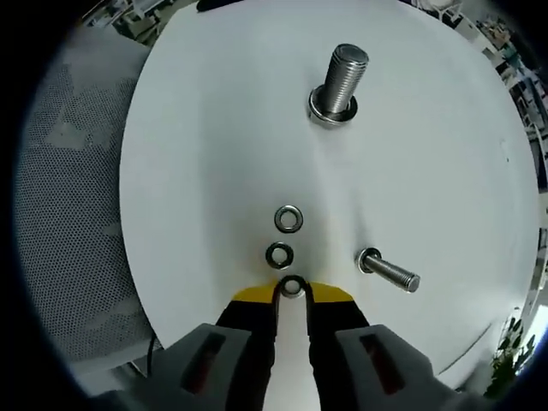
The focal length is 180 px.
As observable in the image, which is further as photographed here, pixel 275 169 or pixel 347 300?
pixel 275 169

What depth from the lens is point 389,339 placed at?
0.046 meters

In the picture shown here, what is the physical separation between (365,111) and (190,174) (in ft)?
0.503

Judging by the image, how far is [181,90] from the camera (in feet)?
0.442

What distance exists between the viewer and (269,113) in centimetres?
13.0

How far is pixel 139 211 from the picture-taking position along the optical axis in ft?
0.420

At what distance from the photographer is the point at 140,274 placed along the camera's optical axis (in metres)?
0.125

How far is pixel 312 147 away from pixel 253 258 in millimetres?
91

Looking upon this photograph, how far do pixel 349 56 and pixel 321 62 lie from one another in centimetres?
9.6

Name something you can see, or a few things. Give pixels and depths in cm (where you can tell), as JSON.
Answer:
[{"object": "thin stud", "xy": [387, 270], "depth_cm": 8.2}, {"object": "white table", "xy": [197, 171], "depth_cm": 12.8}, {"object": "thick threaded stud", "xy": [340, 79], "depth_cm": 7.9}, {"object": "small steel washer", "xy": [293, 287], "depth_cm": 12.2}, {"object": "grey mesh chair", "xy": [68, 223]}]

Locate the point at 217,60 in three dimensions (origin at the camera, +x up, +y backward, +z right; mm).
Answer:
(152, -137, -71)

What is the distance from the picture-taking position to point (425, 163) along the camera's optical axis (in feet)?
0.412

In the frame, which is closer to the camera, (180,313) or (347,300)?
(347,300)

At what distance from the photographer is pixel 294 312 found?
0.397 feet

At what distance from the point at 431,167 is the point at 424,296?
123 millimetres

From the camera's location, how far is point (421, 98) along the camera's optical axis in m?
0.130

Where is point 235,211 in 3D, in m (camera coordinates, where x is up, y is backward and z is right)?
(-0.005, -0.126, -0.035)

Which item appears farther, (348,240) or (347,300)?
(348,240)
